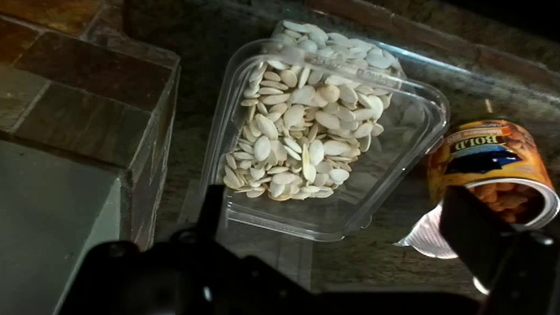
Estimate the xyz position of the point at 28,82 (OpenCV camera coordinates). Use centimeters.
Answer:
(-16.2, -4.8, 24.7)

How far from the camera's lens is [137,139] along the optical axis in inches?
9.93

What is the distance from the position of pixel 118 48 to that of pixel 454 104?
0.262m

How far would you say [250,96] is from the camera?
0.896ft

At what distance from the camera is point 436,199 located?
0.327 metres

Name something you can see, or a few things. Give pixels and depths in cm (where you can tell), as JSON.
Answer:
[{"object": "clear container", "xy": [373, 177]}, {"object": "orange can", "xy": [496, 156], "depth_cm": 30.2}]

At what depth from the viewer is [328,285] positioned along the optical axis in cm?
60.0

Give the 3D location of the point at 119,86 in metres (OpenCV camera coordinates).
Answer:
(-0.112, -0.049, 0.271)

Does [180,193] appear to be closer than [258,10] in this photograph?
No

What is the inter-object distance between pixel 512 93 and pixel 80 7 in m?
0.337

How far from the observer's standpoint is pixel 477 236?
0.138m

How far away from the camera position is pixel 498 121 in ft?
1.059

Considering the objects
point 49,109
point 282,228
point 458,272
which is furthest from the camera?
point 458,272

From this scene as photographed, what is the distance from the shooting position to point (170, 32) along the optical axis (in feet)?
0.960

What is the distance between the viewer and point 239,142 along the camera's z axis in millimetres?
306

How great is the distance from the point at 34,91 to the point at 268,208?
205 millimetres

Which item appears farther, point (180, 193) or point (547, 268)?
point (180, 193)

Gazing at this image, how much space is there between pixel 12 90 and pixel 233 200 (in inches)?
7.40
